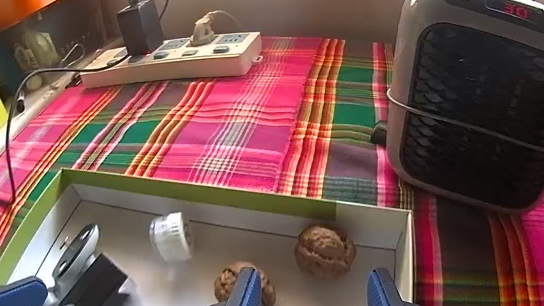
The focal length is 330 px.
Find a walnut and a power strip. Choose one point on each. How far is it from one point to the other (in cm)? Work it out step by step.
Walnut: at (326, 251), depth ≈ 14.9 cm
Power strip: at (232, 53), depth ≈ 31.3 cm
Offset across the image ≈ 19.6 cm
Depth offset = 31.3 - 14.9 = 16.4 cm
Straight-line distance = sqrt(offset across the image^2 + depth offset^2) = sqrt(19.6^2 + 16.4^2) = 25.6 cm
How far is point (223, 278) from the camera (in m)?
0.145
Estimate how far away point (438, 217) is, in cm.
19.4
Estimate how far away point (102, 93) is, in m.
0.340
